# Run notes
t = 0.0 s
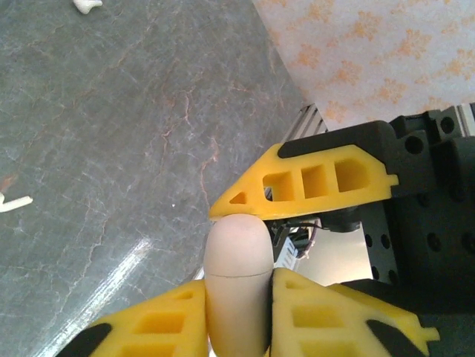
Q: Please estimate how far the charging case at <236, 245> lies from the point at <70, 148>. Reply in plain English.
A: I'd say 23.5 cm.
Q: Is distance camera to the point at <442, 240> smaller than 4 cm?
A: no
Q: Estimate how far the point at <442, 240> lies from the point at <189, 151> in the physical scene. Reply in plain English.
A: That's roughly 30.1 cm.
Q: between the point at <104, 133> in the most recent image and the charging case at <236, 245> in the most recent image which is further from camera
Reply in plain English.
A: It's the point at <104, 133> in the most recent image.
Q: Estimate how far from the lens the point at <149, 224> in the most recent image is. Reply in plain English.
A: Maybe 30.4 cm.
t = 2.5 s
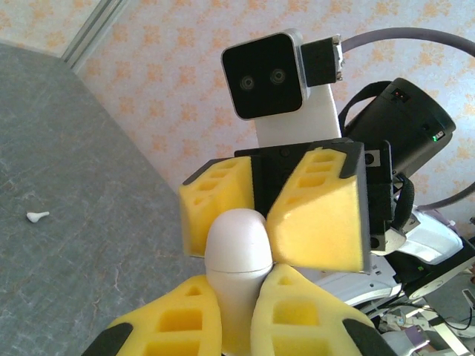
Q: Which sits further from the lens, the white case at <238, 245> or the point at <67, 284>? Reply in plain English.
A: Looks like the point at <67, 284>.
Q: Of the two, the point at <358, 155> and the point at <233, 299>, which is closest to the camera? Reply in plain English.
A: Should be the point at <233, 299>.
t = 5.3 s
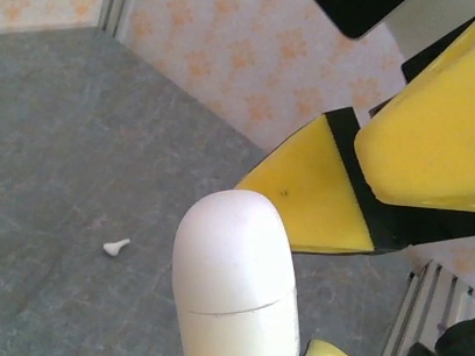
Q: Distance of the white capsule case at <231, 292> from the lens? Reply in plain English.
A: Depth: 7.1 cm.
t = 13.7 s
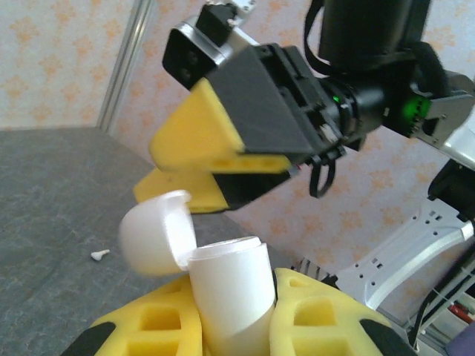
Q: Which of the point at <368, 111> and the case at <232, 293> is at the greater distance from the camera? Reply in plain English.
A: That's the point at <368, 111>.
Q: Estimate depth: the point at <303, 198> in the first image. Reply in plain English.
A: I'd say 9.9 cm.
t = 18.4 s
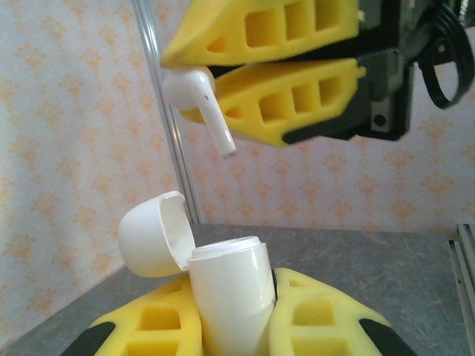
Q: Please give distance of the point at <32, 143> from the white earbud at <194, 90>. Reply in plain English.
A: Around 66.9 cm, point to point.
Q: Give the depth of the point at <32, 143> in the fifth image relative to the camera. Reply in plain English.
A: The camera is 61.0 cm from the point at <32, 143> in the fifth image.
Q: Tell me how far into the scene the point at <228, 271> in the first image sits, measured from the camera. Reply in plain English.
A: Depth: 8.0 cm.
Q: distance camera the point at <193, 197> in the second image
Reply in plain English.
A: Roughly 11.8 cm from the viewpoint.
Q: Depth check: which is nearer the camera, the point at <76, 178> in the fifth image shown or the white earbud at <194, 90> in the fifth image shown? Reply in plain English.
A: It looks like the white earbud at <194, 90> in the fifth image shown is nearer.
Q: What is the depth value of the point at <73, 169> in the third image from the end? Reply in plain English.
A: Close to 54.8 cm.
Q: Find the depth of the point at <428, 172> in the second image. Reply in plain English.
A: 68.9 cm.
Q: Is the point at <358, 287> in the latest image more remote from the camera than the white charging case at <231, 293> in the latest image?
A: yes
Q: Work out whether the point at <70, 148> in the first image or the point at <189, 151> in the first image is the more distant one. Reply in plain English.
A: My answer is the point at <189, 151> in the first image.
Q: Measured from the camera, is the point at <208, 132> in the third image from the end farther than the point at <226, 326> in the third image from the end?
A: yes
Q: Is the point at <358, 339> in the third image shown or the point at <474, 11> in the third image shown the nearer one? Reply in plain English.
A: The nearer one is the point at <474, 11> in the third image shown.
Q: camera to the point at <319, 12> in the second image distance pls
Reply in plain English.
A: 65.9 cm, roughly.
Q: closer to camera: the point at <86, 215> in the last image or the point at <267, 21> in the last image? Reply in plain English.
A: The point at <267, 21> in the last image is closer to the camera.
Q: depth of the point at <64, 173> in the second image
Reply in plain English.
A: The depth is 52.1 cm.
